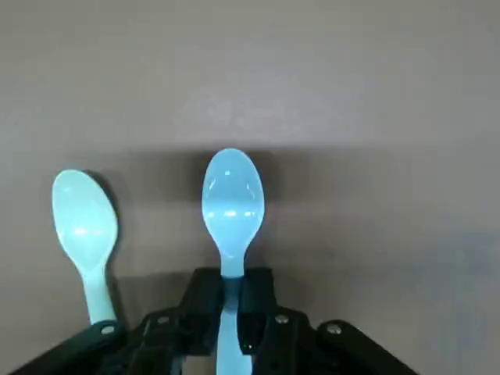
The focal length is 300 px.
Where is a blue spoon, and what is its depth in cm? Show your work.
Pixel: (86, 222)
Endpoints: (65, 250), (115, 239)
Apparent size = √((115 - 65)² + (250 - 239)²) = 51 px
Actual size ≈ 2.7 cm
Distance from the camera = focal length · actual size / apparent size = 300 · 2.7 / 51 = 15.9 cm
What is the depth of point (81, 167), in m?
0.16
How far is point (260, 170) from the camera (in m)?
0.16
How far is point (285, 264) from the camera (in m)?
0.17
